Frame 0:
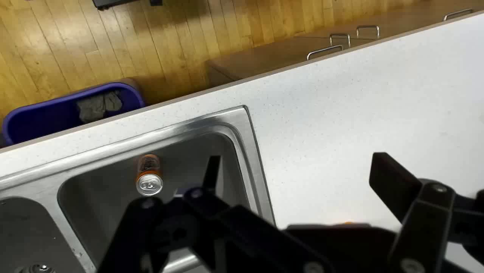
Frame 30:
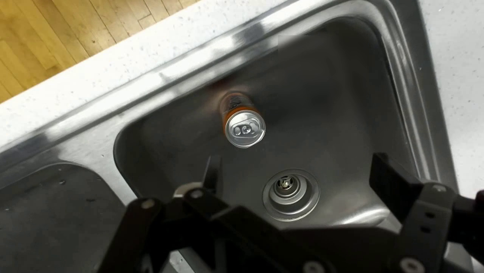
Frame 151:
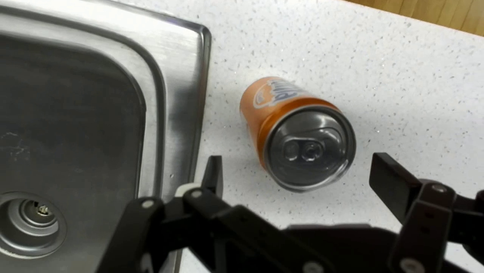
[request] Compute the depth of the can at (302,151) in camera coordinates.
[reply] Measured from the camera, the can at (302,151) is 6.1 inches away.
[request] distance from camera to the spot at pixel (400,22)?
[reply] The distance between the lens and the spot at pixel (400,22) is 9.4 inches.
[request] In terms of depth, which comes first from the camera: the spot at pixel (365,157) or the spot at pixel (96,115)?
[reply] Between the spot at pixel (365,157) and the spot at pixel (96,115), the one more in the foreground is the spot at pixel (365,157).
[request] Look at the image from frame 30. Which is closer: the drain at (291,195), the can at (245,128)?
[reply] Depth-wise, of the drain at (291,195) and the can at (245,128), the nearer is the can.
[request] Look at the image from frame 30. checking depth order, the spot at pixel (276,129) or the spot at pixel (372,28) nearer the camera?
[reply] Of the spot at pixel (276,129) and the spot at pixel (372,28), the camera is closer to the spot at pixel (372,28).
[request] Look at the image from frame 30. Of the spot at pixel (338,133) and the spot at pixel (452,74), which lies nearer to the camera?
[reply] In the depth comparison of the spot at pixel (338,133) and the spot at pixel (452,74), the closer one is the spot at pixel (452,74).
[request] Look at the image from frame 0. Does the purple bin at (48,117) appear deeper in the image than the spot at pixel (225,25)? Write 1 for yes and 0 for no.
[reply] 0
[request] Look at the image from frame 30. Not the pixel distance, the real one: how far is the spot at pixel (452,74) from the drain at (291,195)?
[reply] From the spot at pixel (452,74) to the drain at (291,195) it is 13.5 inches.
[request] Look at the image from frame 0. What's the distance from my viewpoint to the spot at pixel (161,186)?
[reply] The photo places the spot at pixel (161,186) at a depth of 23.4 inches.
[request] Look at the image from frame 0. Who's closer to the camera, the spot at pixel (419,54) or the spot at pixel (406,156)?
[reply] Of the spot at pixel (406,156) and the spot at pixel (419,54), the one nearer the lens is the spot at pixel (419,54).
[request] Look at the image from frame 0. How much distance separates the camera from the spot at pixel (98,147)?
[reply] In camera coordinates, the spot at pixel (98,147) has a depth of 20.1 inches.
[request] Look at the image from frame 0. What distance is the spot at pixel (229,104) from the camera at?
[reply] From the lens, the spot at pixel (229,104) is about 21.8 inches away.
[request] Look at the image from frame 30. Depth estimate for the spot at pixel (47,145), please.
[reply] Looking through the camera, the spot at pixel (47,145) is about 12.5 inches away.
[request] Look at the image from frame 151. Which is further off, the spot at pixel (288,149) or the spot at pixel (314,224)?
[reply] Comparing how far the spot at pixel (288,149) and the spot at pixel (314,224) are from the camera, the farther is the spot at pixel (314,224).
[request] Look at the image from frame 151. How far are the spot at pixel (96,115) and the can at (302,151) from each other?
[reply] The spot at pixel (96,115) and the can at (302,151) are 12.0 inches apart.
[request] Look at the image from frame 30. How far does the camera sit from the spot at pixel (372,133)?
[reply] Judging by eye, the spot at pixel (372,133) is 17.9 inches from the camera.
